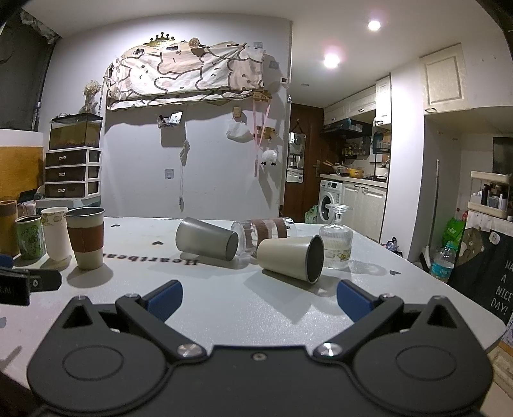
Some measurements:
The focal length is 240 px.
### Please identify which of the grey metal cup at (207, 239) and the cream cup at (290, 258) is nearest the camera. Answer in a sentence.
The cream cup is closest.

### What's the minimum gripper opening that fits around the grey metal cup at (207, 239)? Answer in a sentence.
I'd say 6.6cm.

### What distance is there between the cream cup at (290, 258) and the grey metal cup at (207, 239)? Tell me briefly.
About 16.9cm apart.

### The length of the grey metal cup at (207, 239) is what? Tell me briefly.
12.7cm or so.

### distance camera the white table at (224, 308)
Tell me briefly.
29.6cm from the camera.

